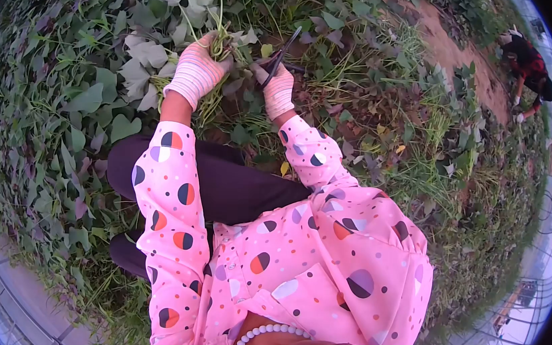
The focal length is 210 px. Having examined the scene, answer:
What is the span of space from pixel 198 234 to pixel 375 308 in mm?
255

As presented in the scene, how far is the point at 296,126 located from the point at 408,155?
628mm

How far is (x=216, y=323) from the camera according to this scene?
0.19m

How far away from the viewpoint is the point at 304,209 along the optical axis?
27.2 centimetres

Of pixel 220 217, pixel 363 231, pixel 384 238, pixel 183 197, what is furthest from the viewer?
pixel 220 217

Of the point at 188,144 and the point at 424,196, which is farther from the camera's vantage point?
the point at 424,196

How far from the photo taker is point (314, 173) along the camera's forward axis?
42.5 cm

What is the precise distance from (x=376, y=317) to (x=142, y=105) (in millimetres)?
599

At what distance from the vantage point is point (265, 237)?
0.28m

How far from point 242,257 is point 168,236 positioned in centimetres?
11.0

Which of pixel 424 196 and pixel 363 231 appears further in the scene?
pixel 424 196

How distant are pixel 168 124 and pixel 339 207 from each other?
25.9 cm

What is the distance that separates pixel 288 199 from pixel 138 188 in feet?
0.99

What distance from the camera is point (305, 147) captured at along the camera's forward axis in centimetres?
42.4

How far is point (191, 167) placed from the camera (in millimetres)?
282

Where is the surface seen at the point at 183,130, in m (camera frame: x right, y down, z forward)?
(-0.130, -0.059, 0.265)

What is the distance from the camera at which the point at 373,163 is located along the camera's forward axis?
0.63 metres

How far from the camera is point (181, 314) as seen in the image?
0.20m

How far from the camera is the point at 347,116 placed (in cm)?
64.2

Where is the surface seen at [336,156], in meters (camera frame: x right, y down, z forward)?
(0.128, -0.033, 0.425)

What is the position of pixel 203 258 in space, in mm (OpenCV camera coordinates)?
(-109, 131, 281)

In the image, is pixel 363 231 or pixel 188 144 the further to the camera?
pixel 188 144

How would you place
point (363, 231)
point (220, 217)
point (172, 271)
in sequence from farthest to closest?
point (220, 217) → point (172, 271) → point (363, 231)
